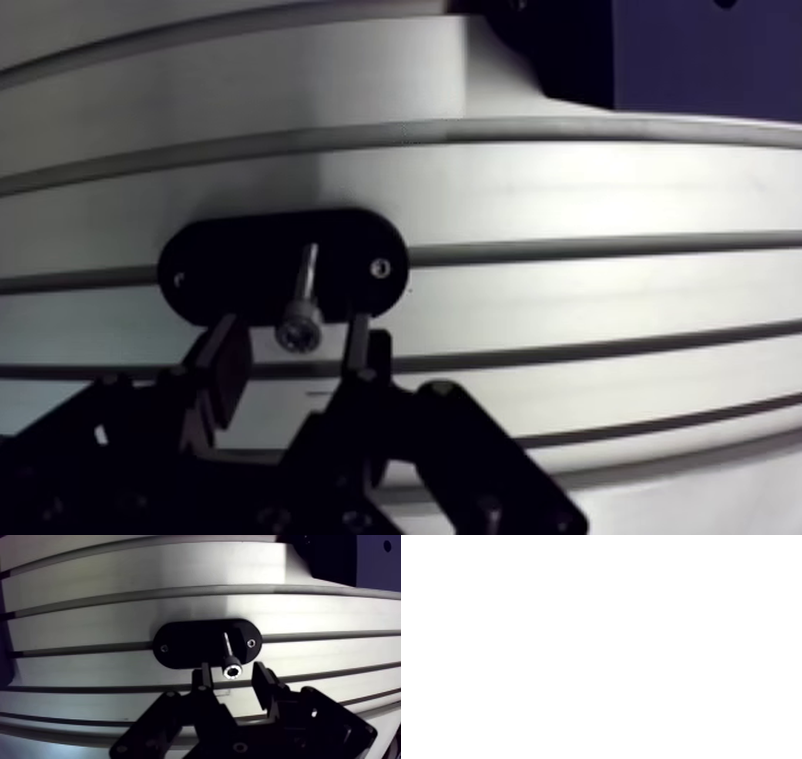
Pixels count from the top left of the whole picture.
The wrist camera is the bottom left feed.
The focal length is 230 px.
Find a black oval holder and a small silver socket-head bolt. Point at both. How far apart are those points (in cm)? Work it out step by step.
Black oval holder: at (184, 645), depth ≈ 21.1 cm
Small silver socket-head bolt: at (231, 669), depth ≈ 18.0 cm
Gap in the image plane ≈ 4.3 cm
Depth gap = 21.1 - 18.0 = 3.1 cm
Total distance = √(gap in the image plane² + depth gap²) = √(4.3² + 3.1²) = 5.3 cm
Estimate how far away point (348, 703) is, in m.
0.262
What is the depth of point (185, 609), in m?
0.211
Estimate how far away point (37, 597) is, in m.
0.201
